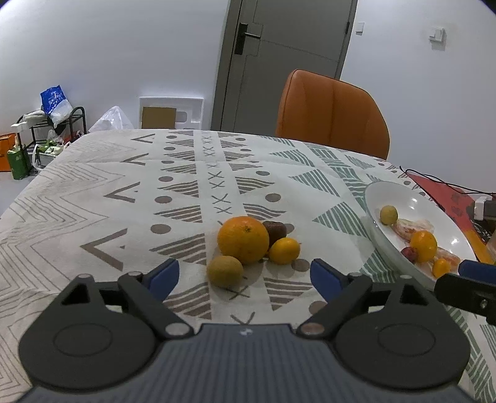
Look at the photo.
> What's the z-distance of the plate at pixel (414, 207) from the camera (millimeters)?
296 millimeters
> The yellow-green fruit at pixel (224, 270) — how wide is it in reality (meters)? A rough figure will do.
0.03 meters
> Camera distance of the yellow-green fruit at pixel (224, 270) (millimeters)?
166 millimeters
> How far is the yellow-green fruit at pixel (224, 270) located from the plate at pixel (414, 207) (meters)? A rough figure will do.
0.32 meters
